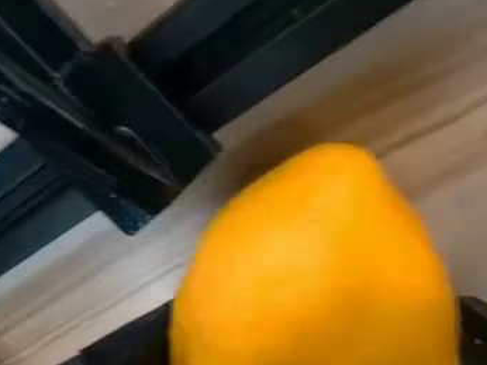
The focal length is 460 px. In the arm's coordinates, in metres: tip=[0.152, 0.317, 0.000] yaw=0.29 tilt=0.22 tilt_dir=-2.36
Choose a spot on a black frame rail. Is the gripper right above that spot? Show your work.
Black frame rail: pixel (76, 96)
Where the gripper would land: (330, 320)
Gap right in the image: about -0.038 m
Gap up in the image: about 0.054 m
Image right, in the arm's axes = (cos(yaw), sin(yaw)) = (cos(0.29), sin(0.29)) = (0.958, 0.286)
Image up, in the arm's axes = (-sin(yaw), cos(yaw)) = (-0.286, 0.958)
Move = gap right * image right + gap up * image up = -0.038 * (0.958, 0.286) + 0.054 * (-0.286, 0.958) = (-0.052, 0.041) m
Target = tip + move = (0.152, 0.317) + (-0.052, 0.041) = (0.100, 0.358) m
Distance to move = sqrt((-0.052)^2 + 0.041^2) = 0.066 m
Lined up (within 0.02 m)? 0.066 >= 0.02, so no
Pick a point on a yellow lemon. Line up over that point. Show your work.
Yellow lemon: pixel (314, 322)
Where the gripper would land: (330, 320)
Gap right in the image: about 0.001 m
Gap up in the image: about 0.025 m
Image right, in the arm's axes = (cos(yaw), sin(yaw)) = (cos(0.29), sin(0.29)) = (0.958, 0.286)
Image up, in the arm's axes = (-sin(yaw), cos(yaw)) = (-0.286, 0.958)
Move = gap right * image right + gap up * image up = 0.001 * (0.958, 0.286) + 0.025 * (-0.286, 0.958) = (-0.006, 0.024) m
Target = tip + move = (0.152, 0.317) + (-0.006, 0.024) = (0.146, 0.341) m
Distance to move = sqrt((-0.006)^2 + 0.024^2) = 0.025 m
Lined up already (within 0.02 m)? 0.025 >= 0.02, so no
